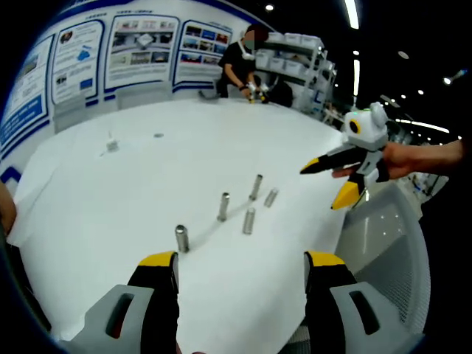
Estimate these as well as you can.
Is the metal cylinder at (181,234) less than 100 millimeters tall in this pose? yes
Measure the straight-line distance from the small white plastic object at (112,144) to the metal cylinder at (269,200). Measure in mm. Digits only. 451
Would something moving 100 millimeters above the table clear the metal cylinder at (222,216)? yes
